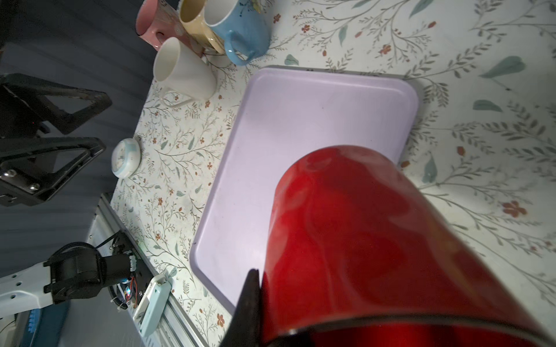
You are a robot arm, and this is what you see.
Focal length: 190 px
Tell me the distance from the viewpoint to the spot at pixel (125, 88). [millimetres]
605mm.
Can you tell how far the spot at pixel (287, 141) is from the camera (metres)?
0.314m or so.
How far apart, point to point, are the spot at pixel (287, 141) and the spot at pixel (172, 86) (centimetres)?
Somewhere around 24.1cm.
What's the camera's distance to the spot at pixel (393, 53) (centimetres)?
25.4cm, roughly.
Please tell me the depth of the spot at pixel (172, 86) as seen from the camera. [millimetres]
The spot at pixel (172, 86) sits about 366mm away.
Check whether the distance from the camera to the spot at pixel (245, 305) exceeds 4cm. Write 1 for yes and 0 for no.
1
